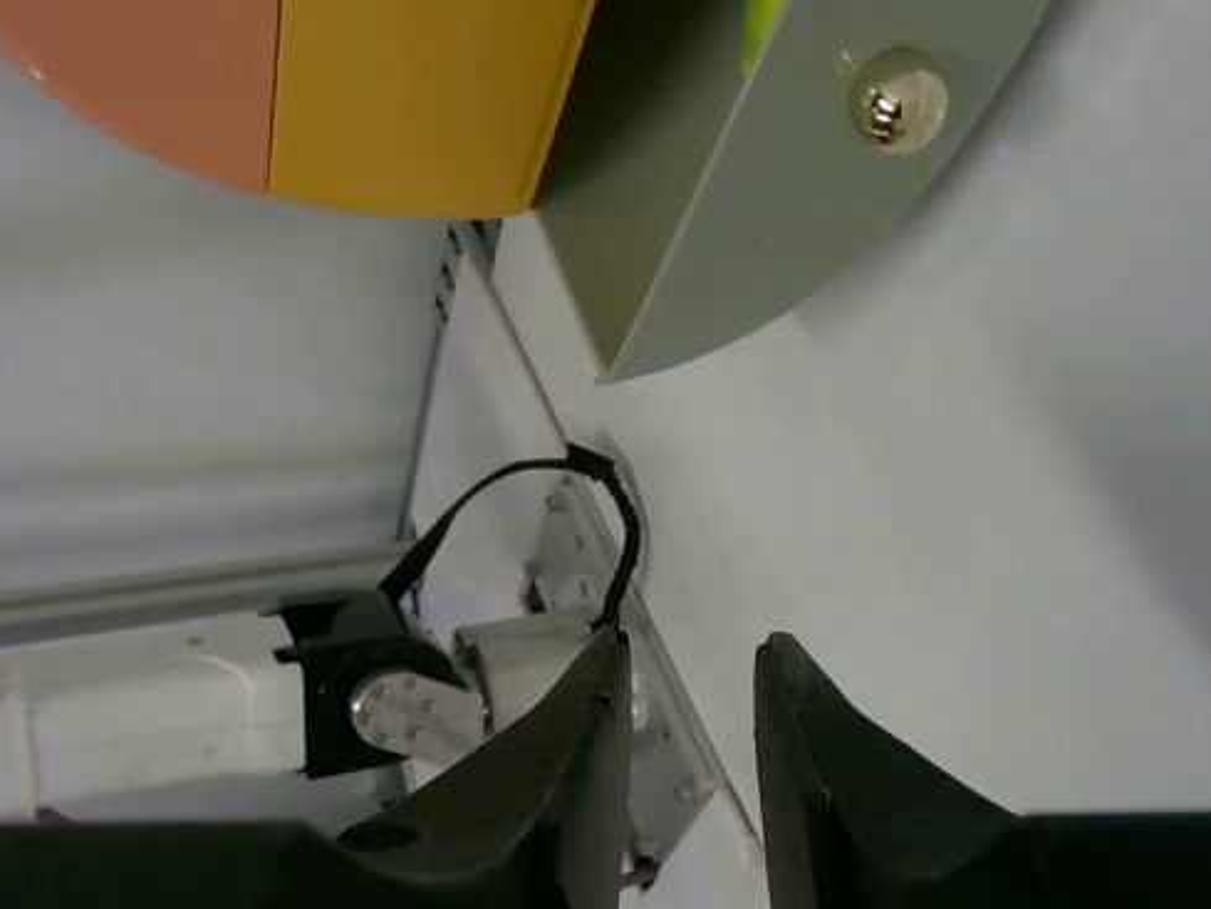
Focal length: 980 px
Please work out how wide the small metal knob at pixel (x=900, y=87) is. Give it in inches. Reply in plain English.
The small metal knob at pixel (x=900, y=87) is roughly 0.9in across.
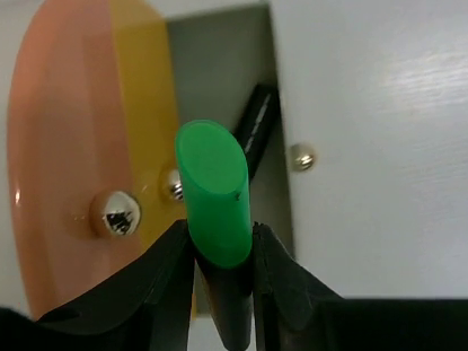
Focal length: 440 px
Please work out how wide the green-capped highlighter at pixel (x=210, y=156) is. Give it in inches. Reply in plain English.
The green-capped highlighter at pixel (x=210, y=156) is roughly 0.6in across.
